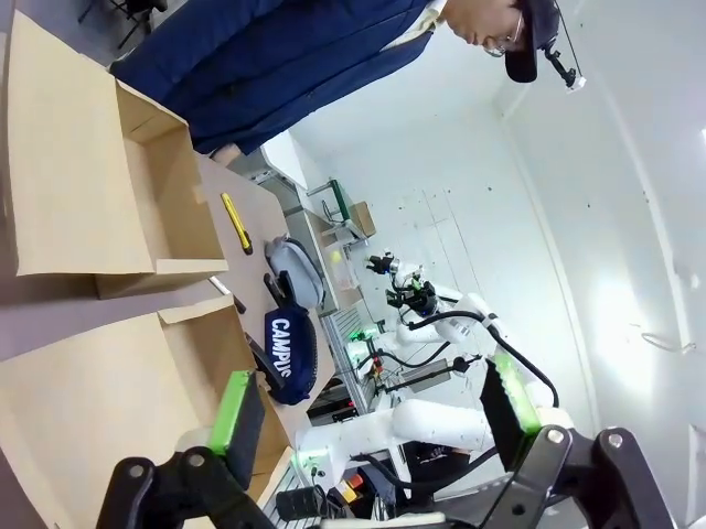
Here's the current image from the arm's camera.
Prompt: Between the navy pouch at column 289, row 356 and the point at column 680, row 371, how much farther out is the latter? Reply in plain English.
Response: About 0.98 m further away.

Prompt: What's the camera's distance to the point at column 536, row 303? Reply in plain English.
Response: Depth: 3.12 m.

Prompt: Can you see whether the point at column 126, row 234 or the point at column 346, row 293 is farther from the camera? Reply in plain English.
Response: Looks like the point at column 346, row 293.

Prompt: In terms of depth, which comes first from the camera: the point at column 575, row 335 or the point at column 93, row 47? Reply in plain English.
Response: Looks like the point at column 93, row 47.

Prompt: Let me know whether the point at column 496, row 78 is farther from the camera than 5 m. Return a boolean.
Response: False

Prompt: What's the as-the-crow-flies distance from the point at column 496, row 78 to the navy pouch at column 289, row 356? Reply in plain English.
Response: Straight line: 3.08 m.

